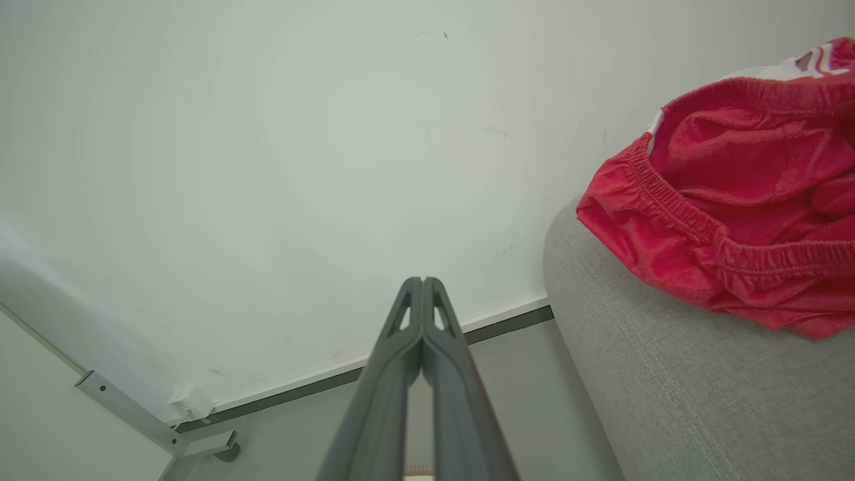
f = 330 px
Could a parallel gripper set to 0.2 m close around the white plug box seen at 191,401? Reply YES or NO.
YES
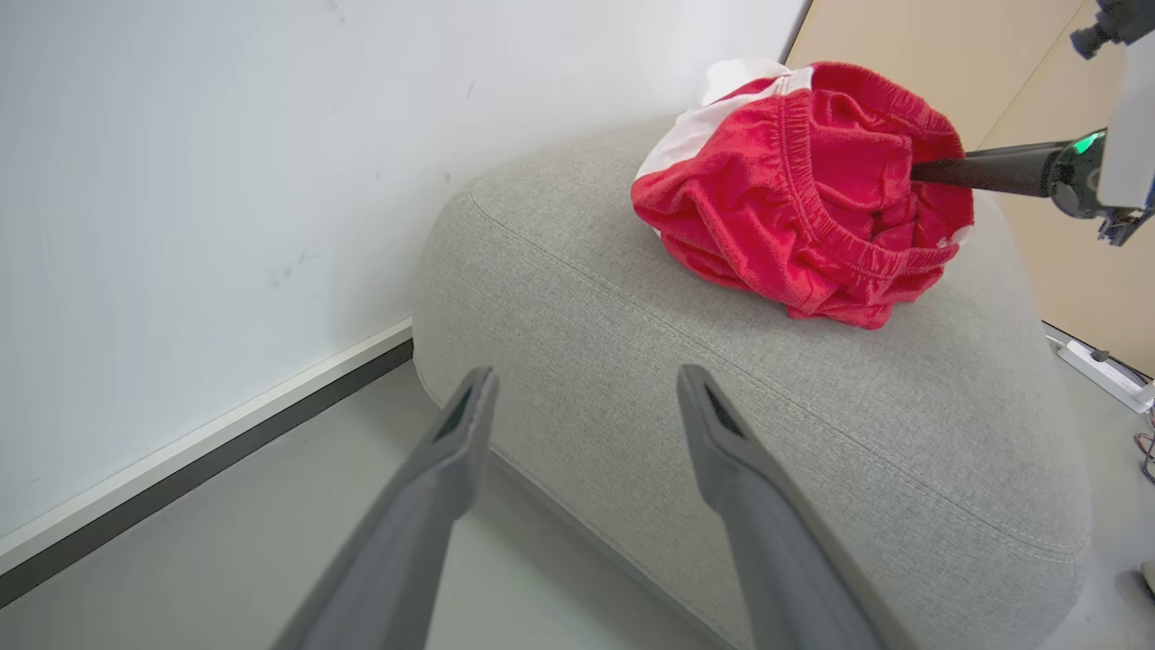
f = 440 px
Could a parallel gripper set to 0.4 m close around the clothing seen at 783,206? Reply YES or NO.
YES
